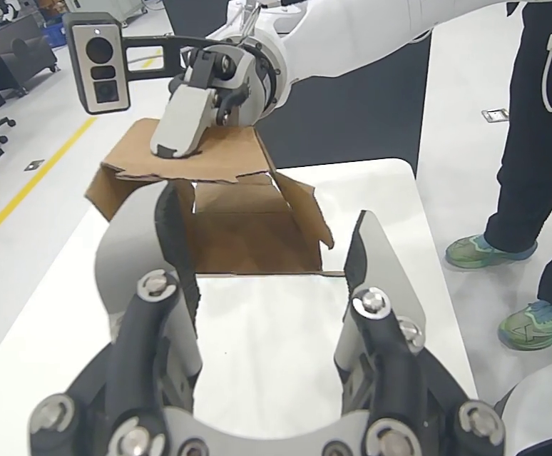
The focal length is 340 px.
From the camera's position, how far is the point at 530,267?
3.728 feet

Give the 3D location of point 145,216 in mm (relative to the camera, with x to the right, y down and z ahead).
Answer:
(-40, -3, 103)

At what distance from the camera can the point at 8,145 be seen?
2.673m

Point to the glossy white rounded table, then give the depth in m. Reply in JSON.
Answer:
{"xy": [263, 330], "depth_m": 0.408}

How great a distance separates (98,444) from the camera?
0.065m

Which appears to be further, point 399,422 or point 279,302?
point 279,302

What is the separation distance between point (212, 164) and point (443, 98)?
7.245ft

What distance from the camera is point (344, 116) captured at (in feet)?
3.671

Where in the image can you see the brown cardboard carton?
(249, 222)

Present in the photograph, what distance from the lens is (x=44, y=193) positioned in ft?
6.591

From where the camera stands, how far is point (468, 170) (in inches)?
60.06

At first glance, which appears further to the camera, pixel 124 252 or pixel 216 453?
pixel 124 252

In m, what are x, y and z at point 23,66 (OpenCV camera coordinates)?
(-2.769, -1.770, 3.471)

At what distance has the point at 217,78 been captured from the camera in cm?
20.8

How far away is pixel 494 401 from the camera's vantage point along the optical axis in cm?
89.5

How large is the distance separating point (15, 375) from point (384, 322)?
526 millimetres

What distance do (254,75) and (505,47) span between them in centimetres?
286.5

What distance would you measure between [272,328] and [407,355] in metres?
0.343

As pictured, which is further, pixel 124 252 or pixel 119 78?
pixel 119 78
